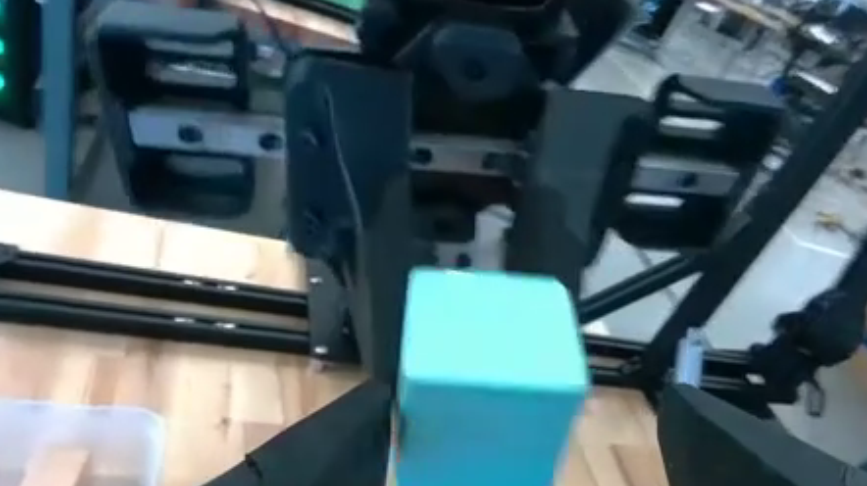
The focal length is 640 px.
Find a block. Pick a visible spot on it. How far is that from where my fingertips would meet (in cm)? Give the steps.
Where the fingertips would meet: at (538, 415), depth ≈ 11.0 cm
Block: at (495, 363), depth ≈ 10.3 cm
Ahead = object depth - fingertip depth = 10.3 - 11.0 = -0.7 cm
Right of the fingertips ≈ -0.8 cm
Down from the fingertips ≈ -0.9 cm
Distance = √(ahead² + right² + down²) = √((-0.7)² + (-0.8)² + (-0.9)²) = 1.4 cm
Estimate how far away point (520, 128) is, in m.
0.191
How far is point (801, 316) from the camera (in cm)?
88.0
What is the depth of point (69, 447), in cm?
44.2
